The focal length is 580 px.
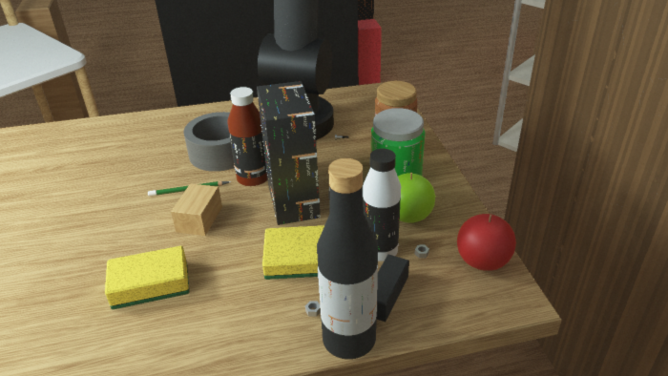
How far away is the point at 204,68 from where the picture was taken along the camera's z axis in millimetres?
2130

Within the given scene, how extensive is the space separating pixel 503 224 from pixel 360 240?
0.791 ft

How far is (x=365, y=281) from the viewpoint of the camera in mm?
566

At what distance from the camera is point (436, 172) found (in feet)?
2.953

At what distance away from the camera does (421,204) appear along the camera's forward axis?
30.21 inches

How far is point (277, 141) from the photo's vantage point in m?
0.731

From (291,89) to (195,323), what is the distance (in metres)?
0.319

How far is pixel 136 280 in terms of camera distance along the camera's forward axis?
694 millimetres

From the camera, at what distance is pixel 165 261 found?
717mm

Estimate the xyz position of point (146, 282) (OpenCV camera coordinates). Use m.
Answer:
(-0.218, 0.110, 0.690)

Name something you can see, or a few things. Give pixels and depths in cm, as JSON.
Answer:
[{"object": "block", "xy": [197, 209], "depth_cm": 78.4}, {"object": "jar", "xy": [401, 138], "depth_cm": 81.0}]

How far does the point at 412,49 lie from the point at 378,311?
2.260 m

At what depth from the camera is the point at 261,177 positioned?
882mm

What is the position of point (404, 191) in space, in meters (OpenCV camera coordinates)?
(0.093, 0.004, 0.769)

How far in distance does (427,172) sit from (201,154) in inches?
13.69
